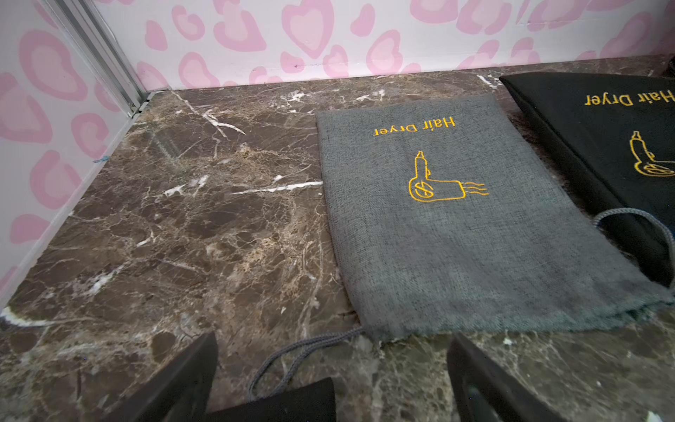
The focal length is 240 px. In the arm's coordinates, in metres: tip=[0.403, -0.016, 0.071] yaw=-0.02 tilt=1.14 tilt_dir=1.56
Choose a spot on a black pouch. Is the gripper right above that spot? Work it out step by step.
Black pouch: at (603, 119)
Where the gripper would land: (331, 366)
Offset right in the image ~ 0.279 m
Offset up in the image ~ 0.199 m
Image right, in the arm's axes = (cos(yaw), sin(yaw)) = (cos(-0.02), sin(-0.02)) = (1.000, -0.020)
Image up, in the arm's axes = (-sin(yaw), cos(yaw)) = (0.020, 1.000)
Move = offset right * image right + offset up * image up = 0.279 * (1.000, -0.020) + 0.199 * (0.020, 1.000) = (0.283, 0.193) m
Target = tip + move = (0.403, -0.016) + (0.283, 0.193) = (0.686, 0.177) m
Length of the move = sqrt(0.283**2 + 0.193**2) = 0.343 m
Lined up (within 0.02 m)? 0.343 >= 0.02, so no
